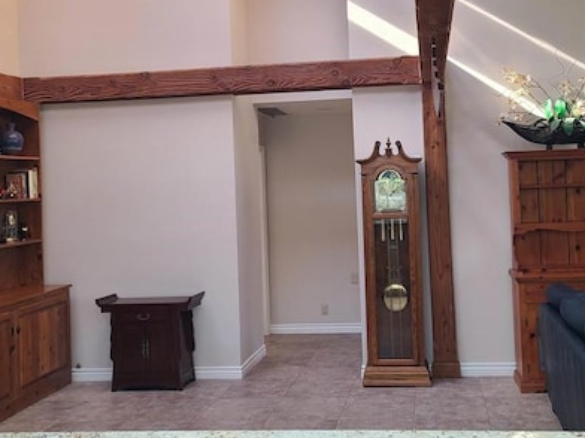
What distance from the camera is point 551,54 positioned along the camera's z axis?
4.90 meters

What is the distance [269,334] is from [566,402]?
4162mm

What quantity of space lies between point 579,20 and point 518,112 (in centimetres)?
91

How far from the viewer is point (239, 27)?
5515mm

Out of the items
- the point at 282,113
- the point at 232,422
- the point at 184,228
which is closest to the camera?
the point at 232,422

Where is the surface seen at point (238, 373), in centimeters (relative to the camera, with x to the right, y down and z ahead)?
(-44, 128, 535)

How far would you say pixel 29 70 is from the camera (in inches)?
218

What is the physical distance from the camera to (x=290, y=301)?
7121mm

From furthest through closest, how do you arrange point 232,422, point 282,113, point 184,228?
point 282,113 > point 184,228 > point 232,422

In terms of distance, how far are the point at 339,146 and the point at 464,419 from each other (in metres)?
3.59

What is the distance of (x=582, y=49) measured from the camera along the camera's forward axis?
4.85m

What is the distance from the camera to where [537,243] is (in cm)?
490

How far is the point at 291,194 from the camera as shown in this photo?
23.2 ft

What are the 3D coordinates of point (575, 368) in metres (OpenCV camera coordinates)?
(1.38, 0.73, 2.99)

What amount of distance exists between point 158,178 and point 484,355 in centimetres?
309

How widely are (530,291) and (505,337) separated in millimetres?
580

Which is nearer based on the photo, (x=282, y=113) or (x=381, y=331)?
(x=381, y=331)

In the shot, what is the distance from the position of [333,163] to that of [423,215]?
2.06 meters

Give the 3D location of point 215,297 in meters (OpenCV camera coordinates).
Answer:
(-0.64, 0.65, 5.35)

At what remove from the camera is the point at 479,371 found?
5.04 meters

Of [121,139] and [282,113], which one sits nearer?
[121,139]

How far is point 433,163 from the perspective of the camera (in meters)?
4.99

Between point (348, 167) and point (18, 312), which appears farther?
point (348, 167)
